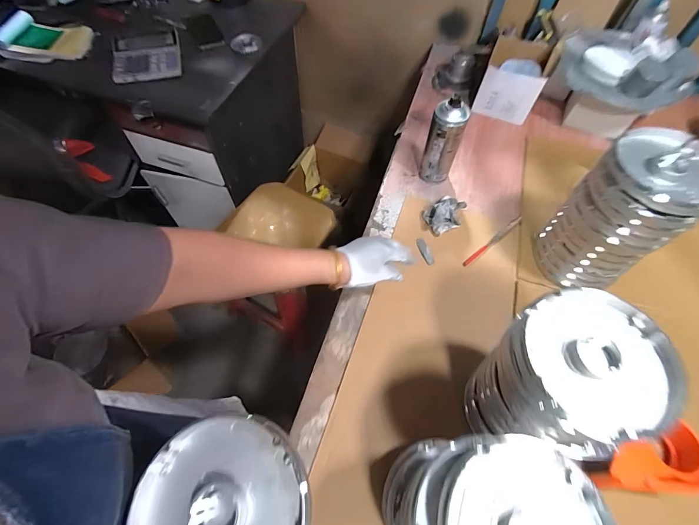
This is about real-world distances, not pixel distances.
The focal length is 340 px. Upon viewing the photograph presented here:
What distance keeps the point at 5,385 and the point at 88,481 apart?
0.246 feet

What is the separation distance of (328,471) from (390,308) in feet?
0.831

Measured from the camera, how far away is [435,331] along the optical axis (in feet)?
1.840

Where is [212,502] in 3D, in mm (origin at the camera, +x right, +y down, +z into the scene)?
(-109, 191, 272)

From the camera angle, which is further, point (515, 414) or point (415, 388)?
point (415, 388)

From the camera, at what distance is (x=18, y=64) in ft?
2.712

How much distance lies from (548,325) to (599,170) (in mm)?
277

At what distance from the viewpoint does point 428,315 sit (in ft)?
1.890

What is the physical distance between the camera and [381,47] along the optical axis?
3.503 ft

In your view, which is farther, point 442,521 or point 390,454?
point 390,454

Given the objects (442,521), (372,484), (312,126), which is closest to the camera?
(442,521)

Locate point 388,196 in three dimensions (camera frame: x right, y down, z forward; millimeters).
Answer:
(78, -134, 693)

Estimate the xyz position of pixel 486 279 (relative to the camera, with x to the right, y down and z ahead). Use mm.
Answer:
(244, 30, 610)

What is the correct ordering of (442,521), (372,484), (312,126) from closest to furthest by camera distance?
1. (442,521)
2. (372,484)
3. (312,126)

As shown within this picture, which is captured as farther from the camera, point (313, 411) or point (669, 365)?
point (313, 411)

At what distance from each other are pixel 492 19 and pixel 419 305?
0.780 meters

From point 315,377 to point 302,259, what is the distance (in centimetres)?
21.0

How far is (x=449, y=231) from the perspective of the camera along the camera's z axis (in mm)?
654

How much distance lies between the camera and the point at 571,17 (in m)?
0.814

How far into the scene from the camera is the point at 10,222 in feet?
0.674

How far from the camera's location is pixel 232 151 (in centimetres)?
95.8

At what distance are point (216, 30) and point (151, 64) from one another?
0.223 m

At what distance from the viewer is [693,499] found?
17.63 inches
